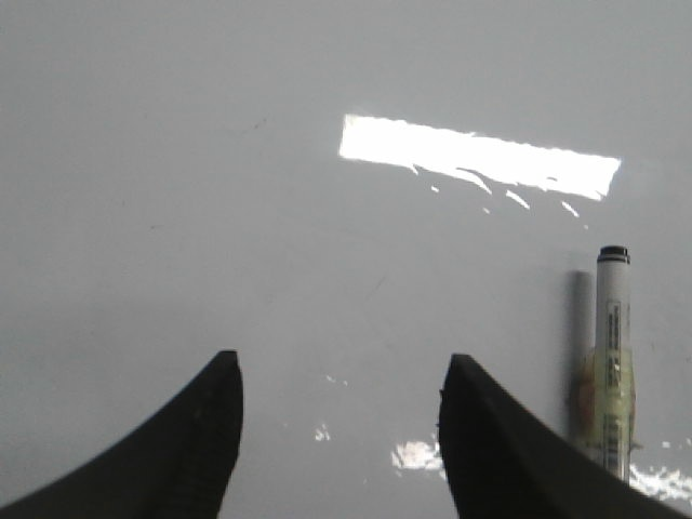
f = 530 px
### How far to the side of the end effector does the marker near (613, 358) lie?
right: 5.0 inches

### For the next grasp on the board near (271, 216), shift left or shift right?
left

### Depth estimate for the marker near (613, 358), please.
approx. 10.0 inches

### how far do the fingers have to go forward to get to the board near (271, 216)
approx. 5.9 inches

